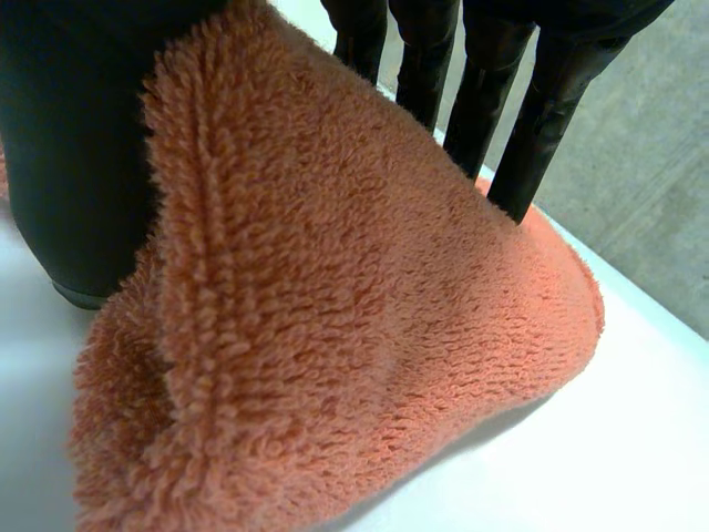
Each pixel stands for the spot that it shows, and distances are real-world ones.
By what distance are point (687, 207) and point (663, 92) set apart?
149 mm

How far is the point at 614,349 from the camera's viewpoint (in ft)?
0.93

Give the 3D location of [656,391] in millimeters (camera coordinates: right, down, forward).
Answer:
(188, 79, 265)

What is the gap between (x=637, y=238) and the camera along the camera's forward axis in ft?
1.86

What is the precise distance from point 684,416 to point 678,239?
0.37m

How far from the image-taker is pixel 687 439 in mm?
232

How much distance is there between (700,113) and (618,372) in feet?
1.47

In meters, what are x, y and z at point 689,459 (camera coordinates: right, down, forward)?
(0.167, 0.097, 0.213)

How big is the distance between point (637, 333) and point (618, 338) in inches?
2.43

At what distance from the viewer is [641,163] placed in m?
0.56

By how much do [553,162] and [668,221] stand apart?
0.547 feet

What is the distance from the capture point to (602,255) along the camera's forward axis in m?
0.59

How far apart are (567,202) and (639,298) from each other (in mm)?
182

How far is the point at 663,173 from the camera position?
54.8 centimetres

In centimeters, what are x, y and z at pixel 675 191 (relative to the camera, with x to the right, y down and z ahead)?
(40.6, -8.9, 54.0)

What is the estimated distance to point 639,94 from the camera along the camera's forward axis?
1.844 ft

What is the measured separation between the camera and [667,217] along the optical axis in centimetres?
54.6

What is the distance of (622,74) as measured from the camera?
0.57 metres
